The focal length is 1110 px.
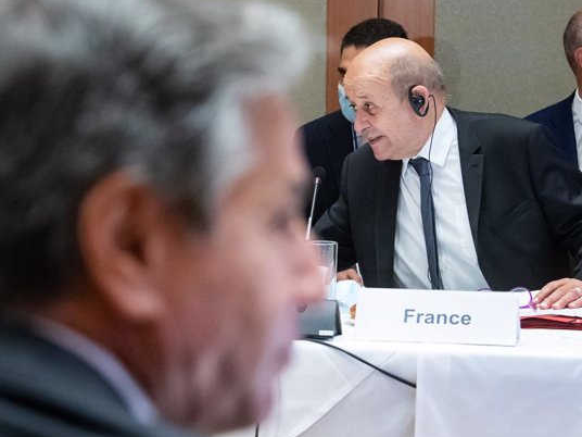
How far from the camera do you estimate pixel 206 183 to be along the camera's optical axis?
470mm

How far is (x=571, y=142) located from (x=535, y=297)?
1362mm

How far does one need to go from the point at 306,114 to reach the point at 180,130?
3.72 m

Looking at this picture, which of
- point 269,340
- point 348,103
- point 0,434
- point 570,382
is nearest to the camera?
point 0,434

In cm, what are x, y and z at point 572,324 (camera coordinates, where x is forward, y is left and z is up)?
(198, -51, -19)

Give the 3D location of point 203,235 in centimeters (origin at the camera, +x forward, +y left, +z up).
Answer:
(48, 4, -1)

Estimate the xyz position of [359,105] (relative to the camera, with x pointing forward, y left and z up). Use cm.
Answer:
(291, -18, 29)

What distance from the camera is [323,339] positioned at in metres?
1.79

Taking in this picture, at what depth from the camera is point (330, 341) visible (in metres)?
1.78

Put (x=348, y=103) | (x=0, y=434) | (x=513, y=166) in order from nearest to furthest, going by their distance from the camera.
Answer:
1. (x=0, y=434)
2. (x=513, y=166)
3. (x=348, y=103)

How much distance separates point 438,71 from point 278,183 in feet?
7.96

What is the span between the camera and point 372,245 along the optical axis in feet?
9.16

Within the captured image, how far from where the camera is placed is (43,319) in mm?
473

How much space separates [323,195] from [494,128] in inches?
32.5

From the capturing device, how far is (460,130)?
2798 millimetres

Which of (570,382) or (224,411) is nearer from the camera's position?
(224,411)

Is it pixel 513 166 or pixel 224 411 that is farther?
pixel 513 166

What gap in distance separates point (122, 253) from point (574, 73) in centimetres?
344

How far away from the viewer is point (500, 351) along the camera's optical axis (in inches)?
66.7

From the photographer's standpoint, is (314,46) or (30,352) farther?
(314,46)

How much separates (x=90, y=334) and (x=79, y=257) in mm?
41

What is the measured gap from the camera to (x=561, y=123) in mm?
3494

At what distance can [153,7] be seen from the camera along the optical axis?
0.47 meters
